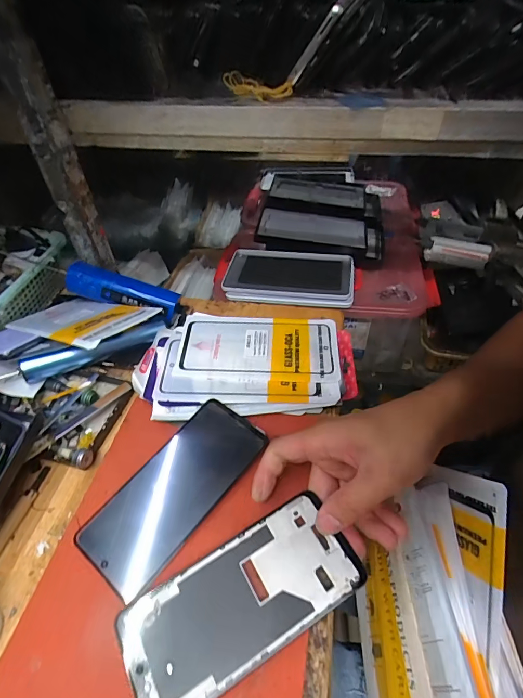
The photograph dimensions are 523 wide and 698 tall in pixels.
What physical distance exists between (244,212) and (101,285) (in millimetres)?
349

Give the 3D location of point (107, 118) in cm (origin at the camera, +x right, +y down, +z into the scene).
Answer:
(-14.6, -21.8, 36.6)

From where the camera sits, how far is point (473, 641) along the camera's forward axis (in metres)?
0.278

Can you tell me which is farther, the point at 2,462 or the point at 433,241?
the point at 433,241

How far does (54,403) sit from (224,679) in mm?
292

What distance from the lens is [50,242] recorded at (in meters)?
0.505

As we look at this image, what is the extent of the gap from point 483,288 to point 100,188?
0.734 metres

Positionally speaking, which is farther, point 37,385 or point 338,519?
point 37,385

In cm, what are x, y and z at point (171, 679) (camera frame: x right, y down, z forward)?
(-5.7, 21.0, 24.5)

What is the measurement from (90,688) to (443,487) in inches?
11.68

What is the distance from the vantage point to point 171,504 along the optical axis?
319 mm

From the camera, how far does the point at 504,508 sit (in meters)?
0.276

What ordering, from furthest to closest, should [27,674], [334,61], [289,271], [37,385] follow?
[289,271] → [37,385] → [334,61] → [27,674]

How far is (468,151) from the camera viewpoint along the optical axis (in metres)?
0.334

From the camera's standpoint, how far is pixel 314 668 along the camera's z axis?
25.4cm

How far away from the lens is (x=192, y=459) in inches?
13.31

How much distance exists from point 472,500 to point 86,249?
1.495 ft

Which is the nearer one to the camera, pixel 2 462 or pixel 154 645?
pixel 154 645

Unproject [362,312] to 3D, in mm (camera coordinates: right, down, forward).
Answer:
(138, -49, 528)

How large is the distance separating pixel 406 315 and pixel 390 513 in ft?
0.997

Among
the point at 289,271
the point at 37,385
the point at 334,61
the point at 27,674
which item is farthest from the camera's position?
the point at 289,271

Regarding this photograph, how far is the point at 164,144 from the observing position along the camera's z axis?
1.234 ft

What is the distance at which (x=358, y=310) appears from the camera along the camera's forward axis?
1.729 feet
